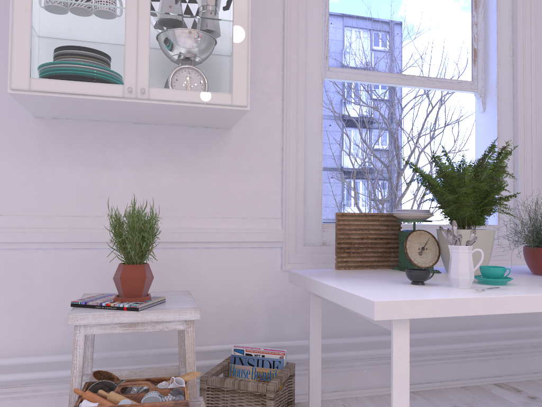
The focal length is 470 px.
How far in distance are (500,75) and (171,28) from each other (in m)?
1.85

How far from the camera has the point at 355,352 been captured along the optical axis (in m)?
2.20

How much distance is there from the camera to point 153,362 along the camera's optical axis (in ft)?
6.65

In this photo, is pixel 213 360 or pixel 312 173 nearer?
pixel 213 360

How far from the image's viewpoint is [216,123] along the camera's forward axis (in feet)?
6.64

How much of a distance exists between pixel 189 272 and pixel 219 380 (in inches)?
22.7

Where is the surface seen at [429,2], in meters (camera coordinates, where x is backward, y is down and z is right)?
(-2.61, -1.12, 0.88)

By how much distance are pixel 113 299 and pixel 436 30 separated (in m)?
2.20

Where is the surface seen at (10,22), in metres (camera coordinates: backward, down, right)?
(-1.57, -0.60, -0.87)

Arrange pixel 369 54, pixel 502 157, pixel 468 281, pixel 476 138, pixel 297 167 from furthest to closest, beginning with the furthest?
pixel 476 138 → pixel 369 54 → pixel 297 167 → pixel 502 157 → pixel 468 281

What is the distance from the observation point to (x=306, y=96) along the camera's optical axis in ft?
7.50

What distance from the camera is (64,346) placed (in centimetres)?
194

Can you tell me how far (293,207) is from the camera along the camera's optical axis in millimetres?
2206

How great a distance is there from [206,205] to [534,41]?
202 cm

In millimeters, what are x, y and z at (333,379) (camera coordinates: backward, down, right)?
(-2225, 834, 297)

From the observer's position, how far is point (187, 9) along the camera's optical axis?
1.71 meters

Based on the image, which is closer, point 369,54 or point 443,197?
point 443,197

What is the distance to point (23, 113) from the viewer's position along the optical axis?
1922mm

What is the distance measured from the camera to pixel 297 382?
218 centimetres

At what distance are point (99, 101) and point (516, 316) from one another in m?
2.32

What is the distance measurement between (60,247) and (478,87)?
232 cm

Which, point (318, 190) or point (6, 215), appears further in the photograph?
point (318, 190)

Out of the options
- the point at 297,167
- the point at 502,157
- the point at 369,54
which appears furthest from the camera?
the point at 369,54
